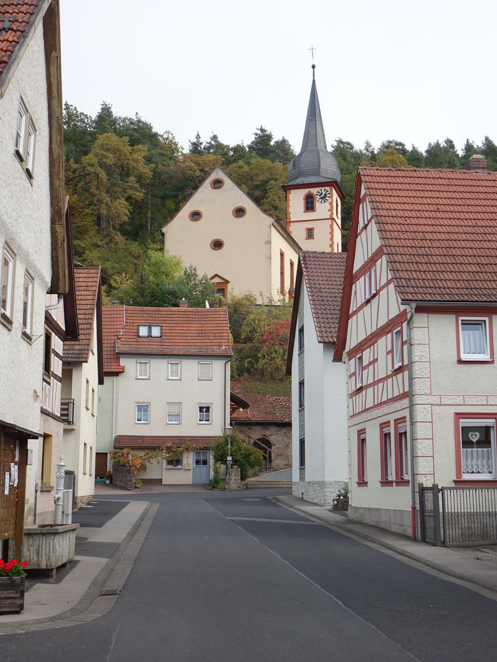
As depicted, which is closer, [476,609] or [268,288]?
[476,609]

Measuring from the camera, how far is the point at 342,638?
322 inches

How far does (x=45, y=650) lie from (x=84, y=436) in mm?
22995

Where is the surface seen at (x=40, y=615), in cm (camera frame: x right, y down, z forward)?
(-239, 327, 945)

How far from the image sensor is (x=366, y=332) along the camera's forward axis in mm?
23844

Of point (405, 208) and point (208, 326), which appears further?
point (208, 326)

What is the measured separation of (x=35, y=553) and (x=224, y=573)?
9.64 feet

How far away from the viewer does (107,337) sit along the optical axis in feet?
164

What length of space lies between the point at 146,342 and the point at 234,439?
8827mm

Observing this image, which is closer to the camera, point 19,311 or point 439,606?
point 439,606

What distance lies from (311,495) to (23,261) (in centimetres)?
2159

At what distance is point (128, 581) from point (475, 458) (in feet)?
31.4

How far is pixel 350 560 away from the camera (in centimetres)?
1484

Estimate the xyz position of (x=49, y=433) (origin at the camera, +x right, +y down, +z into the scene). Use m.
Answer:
(-5.23, 2.69, 21.64)

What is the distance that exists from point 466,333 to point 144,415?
3177 centimetres

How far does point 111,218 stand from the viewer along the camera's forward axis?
76250 mm

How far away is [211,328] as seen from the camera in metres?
51.4

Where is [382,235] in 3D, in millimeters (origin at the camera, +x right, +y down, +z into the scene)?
(3429, -2443, 21016)

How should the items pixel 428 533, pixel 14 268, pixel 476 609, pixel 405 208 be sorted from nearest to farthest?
pixel 476 609 < pixel 14 268 < pixel 428 533 < pixel 405 208

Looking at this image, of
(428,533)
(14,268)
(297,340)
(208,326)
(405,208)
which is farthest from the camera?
(208,326)

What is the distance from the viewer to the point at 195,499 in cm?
3531

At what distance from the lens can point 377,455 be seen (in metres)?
22.4

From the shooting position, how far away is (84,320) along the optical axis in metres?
28.8
